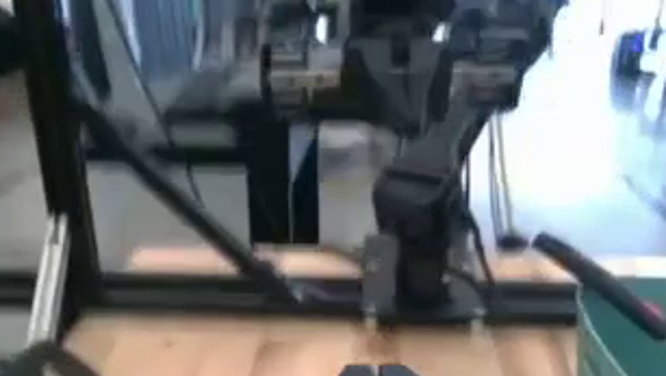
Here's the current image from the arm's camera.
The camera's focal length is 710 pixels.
Query: Do you think pixel (476, 316) or pixel (428, 66) is closer to the camera?
Result: Pixel (428, 66).
Query: How far do you reckon pixel (476, 316) is from pixel (595, 342)?
Result: 23.7 cm.
Query: What distance is pixel (467, 77) from the camera at?
Result: 52.2 cm.
Query: Estimate how far from the lens pixel (187, 101) is.
Result: 130.2 cm.
Query: Depth to pixel (259, 231), please.
Result: 125.3 cm.
Query: Does pixel (460, 329) lie beyond 200 cm of the camera?
Result: No.
Query: How far apart are pixel (428, 66) and pixel (187, 101) in real space, point to point?
Result: 89.8 cm.
Query: How far do you reckon pixel (460, 329) is from pixel (467, 77)?
Result: 28.8 cm.
